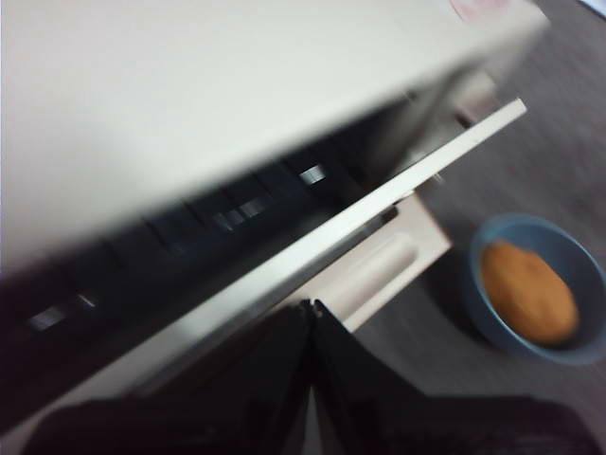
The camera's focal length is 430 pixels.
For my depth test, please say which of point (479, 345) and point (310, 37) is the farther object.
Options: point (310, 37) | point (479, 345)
point (479, 345)
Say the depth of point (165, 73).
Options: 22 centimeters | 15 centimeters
15 centimeters
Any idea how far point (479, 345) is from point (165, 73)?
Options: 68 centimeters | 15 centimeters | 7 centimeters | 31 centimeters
31 centimeters
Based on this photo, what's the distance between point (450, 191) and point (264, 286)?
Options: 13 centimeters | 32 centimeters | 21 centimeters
32 centimeters
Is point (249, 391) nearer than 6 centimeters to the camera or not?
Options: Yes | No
No
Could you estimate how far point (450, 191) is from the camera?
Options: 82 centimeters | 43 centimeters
43 centimeters
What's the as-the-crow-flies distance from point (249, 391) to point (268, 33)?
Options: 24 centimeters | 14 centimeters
14 centimeters
